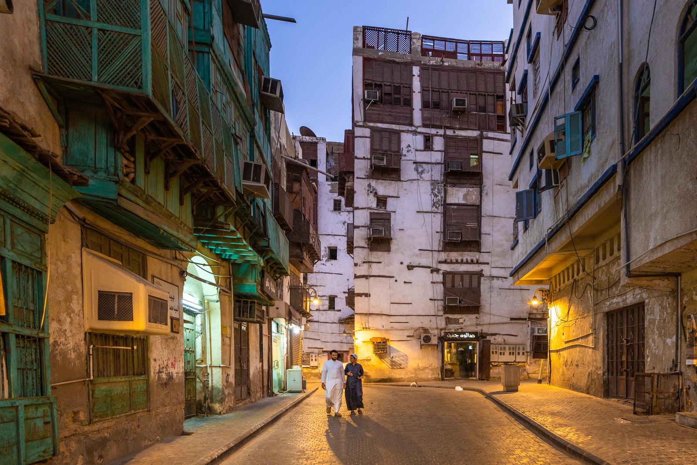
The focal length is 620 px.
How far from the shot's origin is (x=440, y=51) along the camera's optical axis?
1500 inches

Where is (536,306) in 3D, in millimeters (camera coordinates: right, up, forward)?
(10266, -4021, 34062)

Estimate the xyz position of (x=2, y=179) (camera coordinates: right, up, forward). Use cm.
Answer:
(-328, 50, 593)

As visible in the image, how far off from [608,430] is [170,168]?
8.53 metres

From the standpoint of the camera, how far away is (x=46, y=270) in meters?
7.16

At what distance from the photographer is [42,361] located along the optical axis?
6.91 meters

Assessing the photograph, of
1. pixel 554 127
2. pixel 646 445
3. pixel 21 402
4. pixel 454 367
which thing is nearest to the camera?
pixel 21 402

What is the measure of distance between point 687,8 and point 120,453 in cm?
1113

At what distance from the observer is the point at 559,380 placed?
2244 centimetres

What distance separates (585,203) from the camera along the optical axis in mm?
14828

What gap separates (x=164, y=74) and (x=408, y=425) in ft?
26.8

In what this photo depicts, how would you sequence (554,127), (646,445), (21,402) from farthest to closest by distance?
(554,127)
(646,445)
(21,402)

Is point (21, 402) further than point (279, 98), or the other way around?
point (279, 98)

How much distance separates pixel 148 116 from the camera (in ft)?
26.2

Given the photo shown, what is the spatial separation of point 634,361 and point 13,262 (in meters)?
14.0

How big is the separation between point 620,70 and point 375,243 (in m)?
22.7

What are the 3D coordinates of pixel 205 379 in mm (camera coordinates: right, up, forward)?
(-3513, -3615, 15359)

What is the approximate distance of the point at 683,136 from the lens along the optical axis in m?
9.77

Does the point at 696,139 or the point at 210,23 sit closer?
the point at 696,139

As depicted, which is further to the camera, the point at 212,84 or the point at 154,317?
the point at 212,84

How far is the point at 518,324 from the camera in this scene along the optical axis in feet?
112

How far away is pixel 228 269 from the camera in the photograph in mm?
17156

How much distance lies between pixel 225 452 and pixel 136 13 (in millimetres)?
6391
